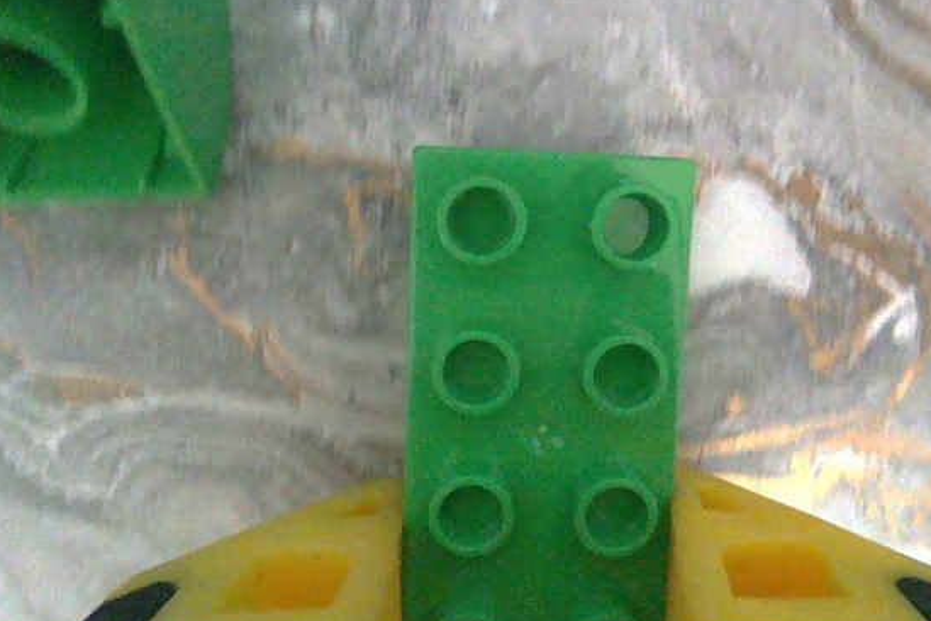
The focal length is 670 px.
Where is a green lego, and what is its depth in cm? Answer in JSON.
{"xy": [550, 257], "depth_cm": 7.2}
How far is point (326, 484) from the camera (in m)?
0.095
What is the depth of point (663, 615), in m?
0.076
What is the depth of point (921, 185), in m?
0.097
